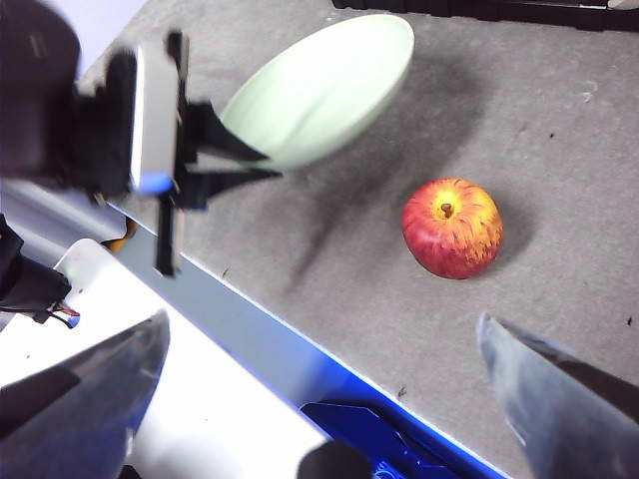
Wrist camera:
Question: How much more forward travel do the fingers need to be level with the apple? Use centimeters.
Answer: For the fingertips to be even with the apple, the arm must advance 17.5 centimetres.

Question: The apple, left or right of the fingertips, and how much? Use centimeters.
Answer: Compared with the fingertips, the apple sits off to the side by 8.7 centimetres right.

